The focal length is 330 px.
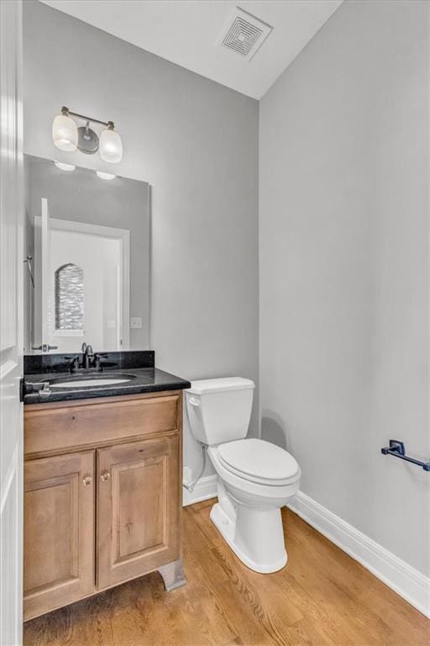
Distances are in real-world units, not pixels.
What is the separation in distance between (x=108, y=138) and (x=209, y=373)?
145cm

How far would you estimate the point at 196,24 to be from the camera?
1765mm

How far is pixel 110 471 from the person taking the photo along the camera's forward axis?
125cm

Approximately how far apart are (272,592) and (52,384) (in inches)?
51.1

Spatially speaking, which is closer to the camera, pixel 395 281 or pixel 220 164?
pixel 395 281

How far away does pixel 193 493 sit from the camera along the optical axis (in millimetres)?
2035

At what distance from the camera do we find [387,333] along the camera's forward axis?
1463mm

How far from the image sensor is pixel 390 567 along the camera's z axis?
140cm

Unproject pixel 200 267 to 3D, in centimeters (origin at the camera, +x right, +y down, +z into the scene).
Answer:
(-9, -35, 207)

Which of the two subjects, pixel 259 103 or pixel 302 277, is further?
pixel 259 103

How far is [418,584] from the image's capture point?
1301 mm

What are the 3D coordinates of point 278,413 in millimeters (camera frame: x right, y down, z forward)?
(412, 587, 2127)

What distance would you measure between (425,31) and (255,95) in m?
1.16

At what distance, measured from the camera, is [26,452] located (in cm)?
111

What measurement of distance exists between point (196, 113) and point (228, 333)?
4.63 ft

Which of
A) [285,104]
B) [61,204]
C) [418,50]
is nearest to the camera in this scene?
[418,50]

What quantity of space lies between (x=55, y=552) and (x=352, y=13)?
8.85ft

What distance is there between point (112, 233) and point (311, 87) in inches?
55.5

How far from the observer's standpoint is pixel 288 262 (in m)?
2.05

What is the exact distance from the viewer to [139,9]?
1692 millimetres

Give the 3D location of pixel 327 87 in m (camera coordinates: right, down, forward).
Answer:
(0.61, -1.27, 1.76)

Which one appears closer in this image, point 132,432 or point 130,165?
point 132,432

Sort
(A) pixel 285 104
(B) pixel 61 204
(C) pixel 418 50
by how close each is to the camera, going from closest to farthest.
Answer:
(C) pixel 418 50
(B) pixel 61 204
(A) pixel 285 104
